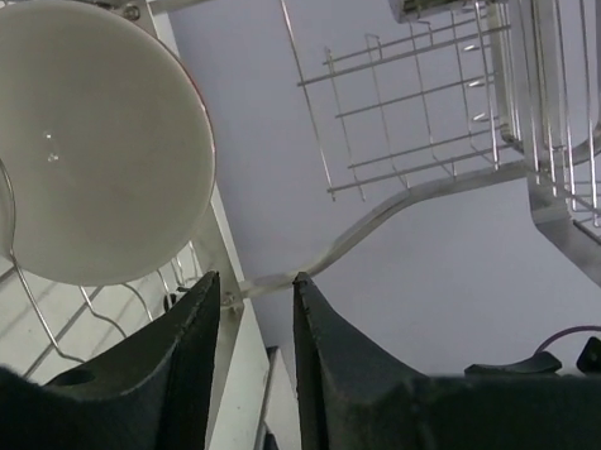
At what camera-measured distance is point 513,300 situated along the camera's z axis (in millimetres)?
849

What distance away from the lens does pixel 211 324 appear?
12.7 centimetres

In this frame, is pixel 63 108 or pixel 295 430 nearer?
pixel 63 108

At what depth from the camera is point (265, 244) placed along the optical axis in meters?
0.833

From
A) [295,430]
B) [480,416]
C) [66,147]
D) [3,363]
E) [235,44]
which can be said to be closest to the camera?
[480,416]

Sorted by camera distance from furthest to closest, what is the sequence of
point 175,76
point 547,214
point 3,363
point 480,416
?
point 547,214 > point 3,363 > point 175,76 > point 480,416

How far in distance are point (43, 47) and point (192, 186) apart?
79mm

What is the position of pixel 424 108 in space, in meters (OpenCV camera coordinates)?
(0.187, -0.177, 0.754)

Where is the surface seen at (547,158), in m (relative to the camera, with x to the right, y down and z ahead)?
(0.201, -0.054, 0.409)

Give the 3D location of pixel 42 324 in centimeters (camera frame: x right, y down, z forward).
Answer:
(-16.0, 6.2, 29.7)

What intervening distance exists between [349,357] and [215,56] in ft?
2.362

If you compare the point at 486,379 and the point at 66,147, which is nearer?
the point at 486,379

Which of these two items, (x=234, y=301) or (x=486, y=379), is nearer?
(x=486, y=379)

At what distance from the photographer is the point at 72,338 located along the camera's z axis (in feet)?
1.069

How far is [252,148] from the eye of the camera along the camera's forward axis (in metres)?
0.781

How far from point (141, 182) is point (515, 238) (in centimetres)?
73.2

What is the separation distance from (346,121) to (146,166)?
1.911ft

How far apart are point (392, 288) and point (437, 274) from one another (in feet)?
0.253

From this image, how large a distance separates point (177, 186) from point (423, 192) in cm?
28.2

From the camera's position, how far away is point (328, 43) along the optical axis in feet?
2.386

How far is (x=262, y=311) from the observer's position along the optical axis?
88.5 cm

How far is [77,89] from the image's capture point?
0.201 m

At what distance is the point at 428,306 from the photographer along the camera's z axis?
33.83 inches
